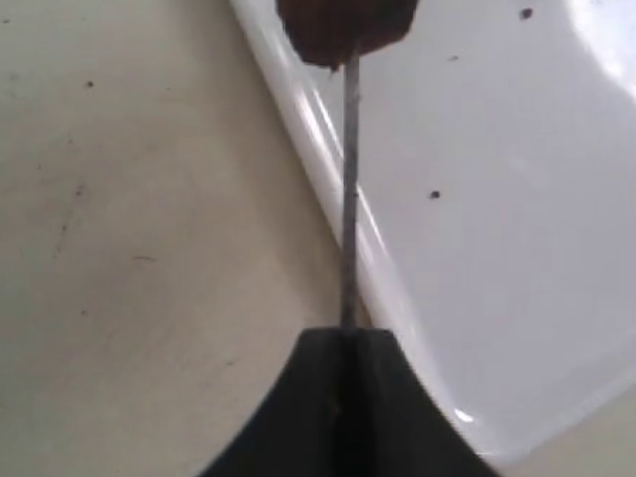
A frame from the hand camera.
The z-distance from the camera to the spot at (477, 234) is 0.274 m.
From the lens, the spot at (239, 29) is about 0.247 m away.
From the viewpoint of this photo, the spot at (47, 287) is 0.229 m away.
